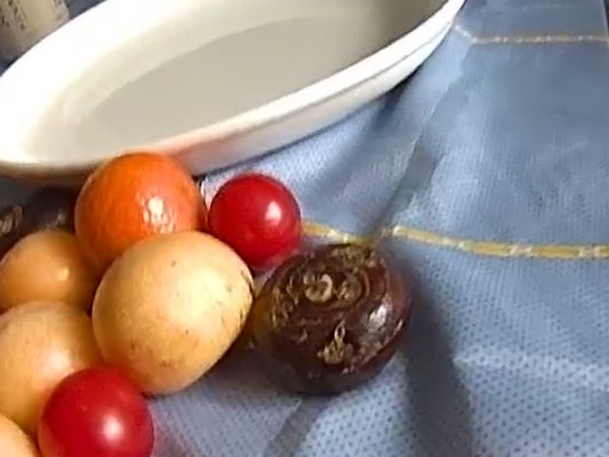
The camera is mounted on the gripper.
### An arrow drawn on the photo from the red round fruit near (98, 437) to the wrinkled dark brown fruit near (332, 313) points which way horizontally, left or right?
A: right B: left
A

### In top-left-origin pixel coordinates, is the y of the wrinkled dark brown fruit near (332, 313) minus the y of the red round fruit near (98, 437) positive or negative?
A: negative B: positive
A

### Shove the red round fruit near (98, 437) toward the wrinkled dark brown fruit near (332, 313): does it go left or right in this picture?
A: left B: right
B

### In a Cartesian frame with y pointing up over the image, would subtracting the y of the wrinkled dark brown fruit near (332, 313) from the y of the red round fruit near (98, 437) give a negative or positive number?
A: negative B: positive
A

